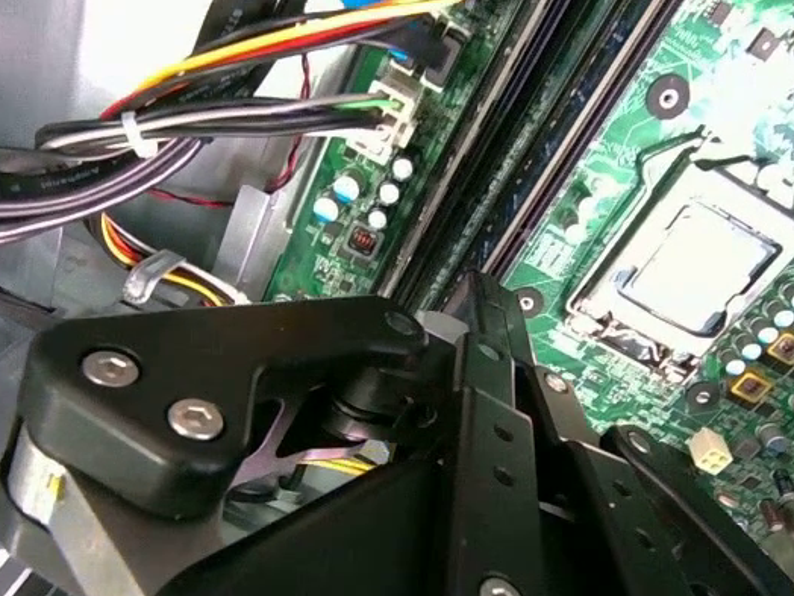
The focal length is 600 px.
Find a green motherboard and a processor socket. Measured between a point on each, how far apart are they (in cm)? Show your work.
Green motherboard: pixel (718, 275), depth: about 18.8 cm
Processor socket: pixel (702, 240), depth: about 18.3 cm
Difference across the image: about 1.3 cm
Depth difference = 18.8 - 18.3 = 0.5 cm
Distance = sqrt(difference across the image^2 + depth difference^2) = sqrt(1.3^2 + 0.5^2) = 1.4 cm
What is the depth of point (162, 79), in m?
0.126
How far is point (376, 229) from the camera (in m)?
0.186
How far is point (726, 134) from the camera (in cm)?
17.1
